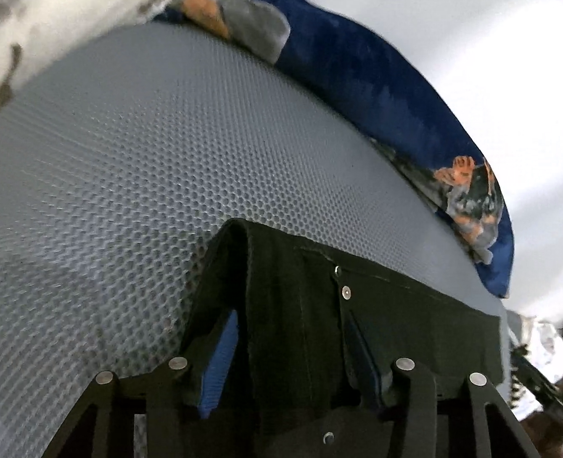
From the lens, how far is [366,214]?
0.754 feet

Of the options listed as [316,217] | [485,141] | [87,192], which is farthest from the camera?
[485,141]

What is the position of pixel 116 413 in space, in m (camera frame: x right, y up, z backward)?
(-0.050, -0.054, -0.051)

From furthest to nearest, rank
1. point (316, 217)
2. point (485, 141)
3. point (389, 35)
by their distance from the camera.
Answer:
point (485, 141)
point (389, 35)
point (316, 217)

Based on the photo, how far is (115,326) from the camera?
0.089m

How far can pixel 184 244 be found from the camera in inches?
4.90

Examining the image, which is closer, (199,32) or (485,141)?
(199,32)

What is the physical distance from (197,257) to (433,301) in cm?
25.1

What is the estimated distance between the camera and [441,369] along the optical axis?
0.209 meters

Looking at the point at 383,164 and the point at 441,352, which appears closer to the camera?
the point at 441,352

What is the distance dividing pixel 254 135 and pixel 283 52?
0.114 metres

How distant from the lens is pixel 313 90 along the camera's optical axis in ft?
0.838

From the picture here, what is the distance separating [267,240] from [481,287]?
1.754 ft

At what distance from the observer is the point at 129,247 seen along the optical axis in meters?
0.107

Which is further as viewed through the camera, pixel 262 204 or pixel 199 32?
pixel 199 32

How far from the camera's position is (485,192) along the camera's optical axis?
0.996 ft

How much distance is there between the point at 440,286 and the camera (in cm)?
28.5

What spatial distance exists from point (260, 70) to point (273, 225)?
0.566ft

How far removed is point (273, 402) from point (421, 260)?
24.4 centimetres

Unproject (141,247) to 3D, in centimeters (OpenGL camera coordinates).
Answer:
(-6.7, -0.8, -11.0)

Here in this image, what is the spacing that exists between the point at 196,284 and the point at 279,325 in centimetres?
4.5

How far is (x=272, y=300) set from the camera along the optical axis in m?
0.120

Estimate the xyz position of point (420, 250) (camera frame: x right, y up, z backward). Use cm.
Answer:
(16.5, -2.3, -27.7)
